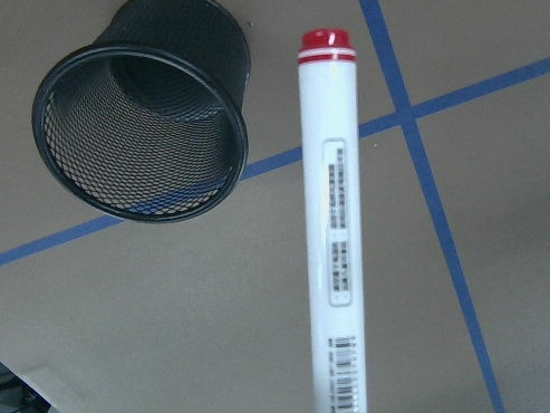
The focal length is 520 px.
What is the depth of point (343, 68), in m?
0.124
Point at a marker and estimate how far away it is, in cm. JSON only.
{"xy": [328, 58], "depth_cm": 12.3}
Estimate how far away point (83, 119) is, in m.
0.262
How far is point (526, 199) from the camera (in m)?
0.378
